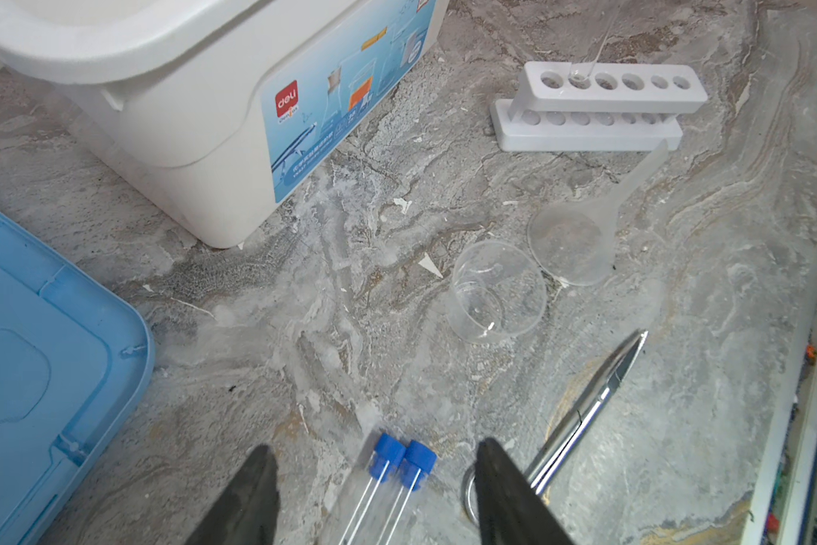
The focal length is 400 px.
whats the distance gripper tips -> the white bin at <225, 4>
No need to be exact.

0.13 metres

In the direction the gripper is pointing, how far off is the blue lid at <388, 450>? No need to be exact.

0.08 metres

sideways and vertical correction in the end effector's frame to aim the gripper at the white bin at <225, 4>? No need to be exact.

Left: 0.04 metres / up: 0.09 metres

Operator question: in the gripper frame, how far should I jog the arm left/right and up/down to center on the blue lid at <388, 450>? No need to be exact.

Right: 0.01 metres / down: 0.10 metres

